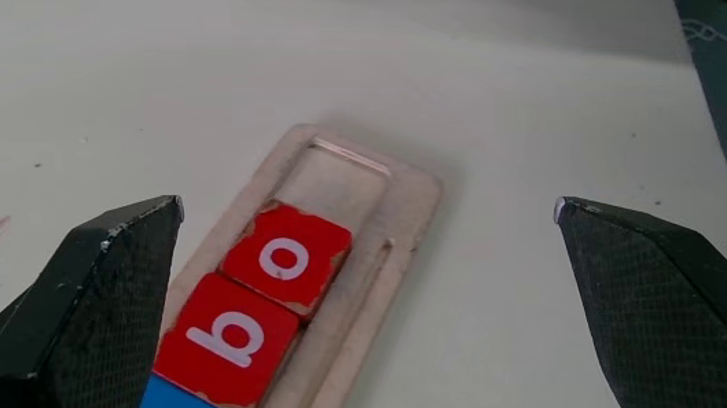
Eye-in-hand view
Input: Looking at the picture, what's the actual width of the red block at [228, 338], in inches?
Output: 1.2 inches
